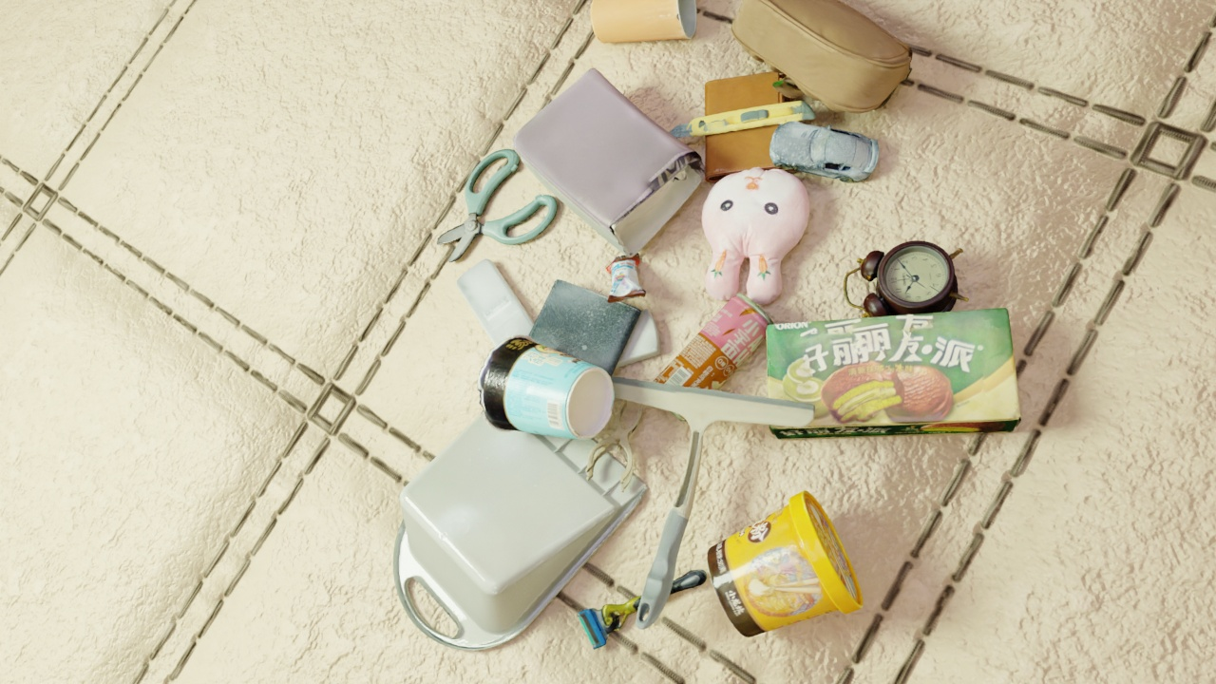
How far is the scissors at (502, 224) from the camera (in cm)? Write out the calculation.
Edges: (437, 239), (518, 169)
Physical span parallel to the image plane: about 13.9 cm
Apparent span = sqrt((518 - 437)^2 + (239 - 169)^2) = 107 px
Focal length: about 870 px
Distance = focal length * physical span / apparent span = 870 * 13.9 / 107 = 113.0 cm
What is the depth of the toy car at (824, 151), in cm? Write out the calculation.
Edges: (770, 140), (877, 163)
Physical span parallel to the image plane: about 12.4 cm
Apparent span = sqrt((877 - 770)^2 + (163 - 140)^2) = 109 px
Distance = focal length * physical span / apparent span = 870 * 12.4 / 109 = 99.0 cm
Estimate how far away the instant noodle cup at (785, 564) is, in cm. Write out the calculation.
Edges: (720, 602), (842, 544)
Physical span parallel to the image plane: about 13.1 cm
Apparent span = sqrt((842 - 720)^2 + (602 - 544)^2) = 135 px
Distance = focal length * physical span / apparent span = 870 * 13.1 / 135 = 84.4 cm
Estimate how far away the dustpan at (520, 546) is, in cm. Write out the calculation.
Edges: (591, 440), (421, 630)
Physical span parallel to the image plane: about 29.2 cm
Apparent span = sqrt((591 - 421)^2 + (630 - 440)^2) = 255 px
Distance = focal length * physical span / apparent span = 870 * 29.2 / 255 = 99.6 cm
